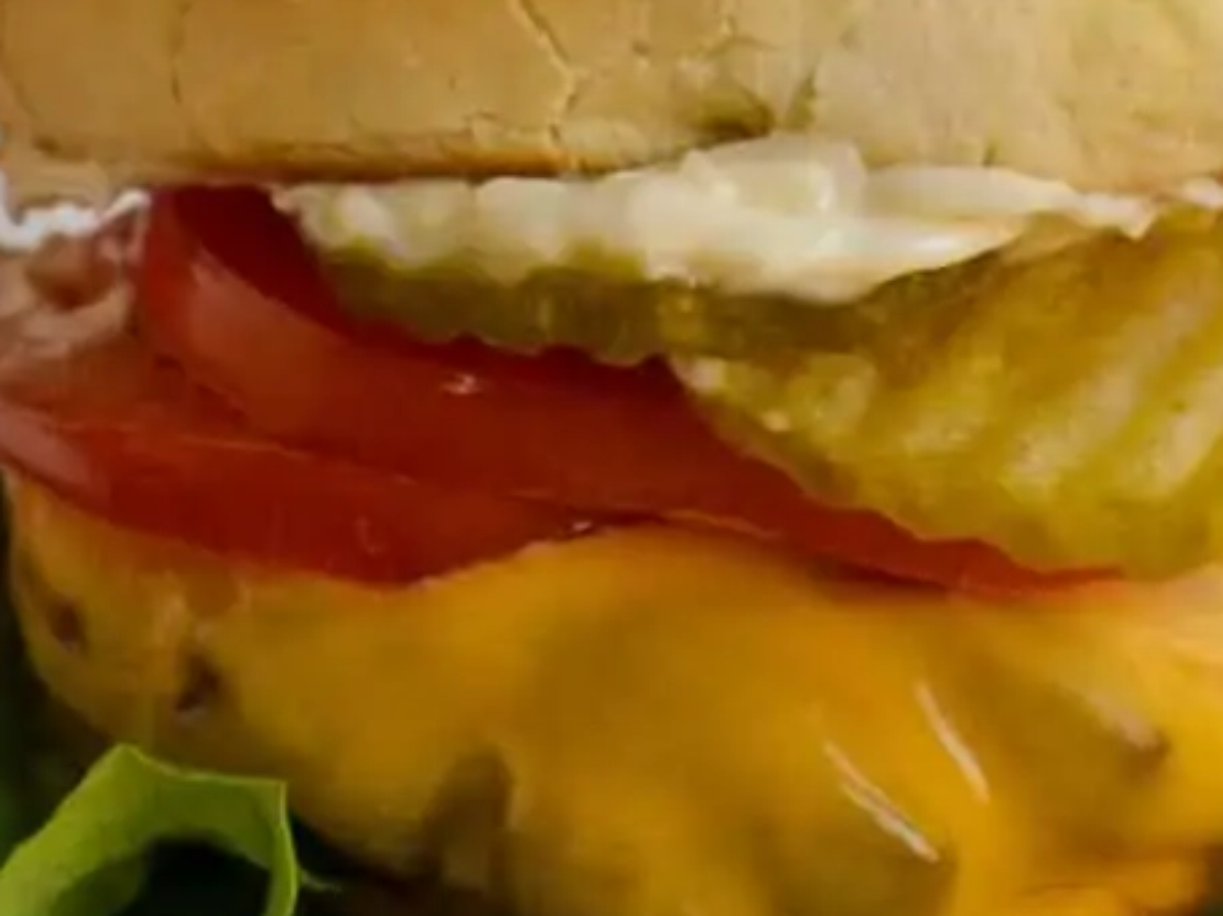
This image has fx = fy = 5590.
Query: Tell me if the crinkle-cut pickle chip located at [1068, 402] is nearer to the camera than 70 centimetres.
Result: Yes.
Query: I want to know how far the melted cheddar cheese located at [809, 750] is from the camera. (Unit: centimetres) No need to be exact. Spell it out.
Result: Thirty-five centimetres.
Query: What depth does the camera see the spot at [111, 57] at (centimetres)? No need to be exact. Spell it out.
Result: Thirty-five centimetres.
